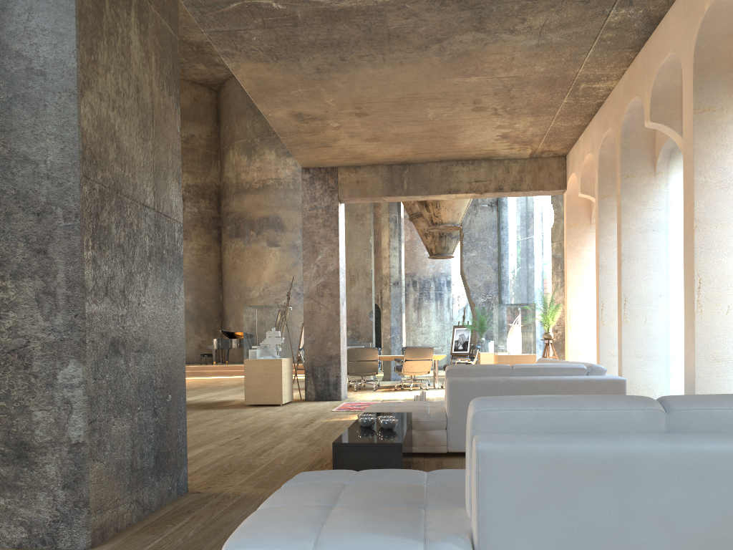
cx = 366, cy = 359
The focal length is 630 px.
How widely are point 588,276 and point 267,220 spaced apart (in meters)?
16.4

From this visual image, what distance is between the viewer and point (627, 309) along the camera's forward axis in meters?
7.16

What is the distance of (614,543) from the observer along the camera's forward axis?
62.6 inches

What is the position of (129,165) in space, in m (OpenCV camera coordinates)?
(-1.19, -0.98, 3.17)

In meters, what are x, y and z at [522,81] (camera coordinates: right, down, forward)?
(1.77, -3.15, 7.12)

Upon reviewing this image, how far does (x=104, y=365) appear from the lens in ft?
9.51

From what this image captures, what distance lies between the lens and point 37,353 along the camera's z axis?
2760 millimetres

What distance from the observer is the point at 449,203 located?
14.3 m

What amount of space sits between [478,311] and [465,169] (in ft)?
20.2

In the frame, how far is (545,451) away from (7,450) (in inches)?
93.1

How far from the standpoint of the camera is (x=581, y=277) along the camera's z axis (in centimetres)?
1001

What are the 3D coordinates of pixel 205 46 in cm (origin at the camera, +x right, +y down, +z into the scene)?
(-568, -1103, 2212)

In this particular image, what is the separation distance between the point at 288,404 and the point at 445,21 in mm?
5956

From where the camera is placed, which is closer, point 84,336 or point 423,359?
point 84,336

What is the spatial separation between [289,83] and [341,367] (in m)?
4.71

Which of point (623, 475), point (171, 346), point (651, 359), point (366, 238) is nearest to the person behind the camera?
point (623, 475)

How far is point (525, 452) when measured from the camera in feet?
5.30

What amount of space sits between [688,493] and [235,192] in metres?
24.9

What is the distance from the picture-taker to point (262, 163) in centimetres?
2412

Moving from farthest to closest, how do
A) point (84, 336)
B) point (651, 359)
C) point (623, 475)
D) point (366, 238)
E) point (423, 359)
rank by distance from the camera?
point (366, 238) → point (423, 359) → point (651, 359) → point (84, 336) → point (623, 475)

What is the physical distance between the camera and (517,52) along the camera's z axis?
6.41 m

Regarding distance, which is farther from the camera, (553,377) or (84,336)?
(553,377)

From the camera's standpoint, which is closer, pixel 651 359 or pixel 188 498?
pixel 188 498
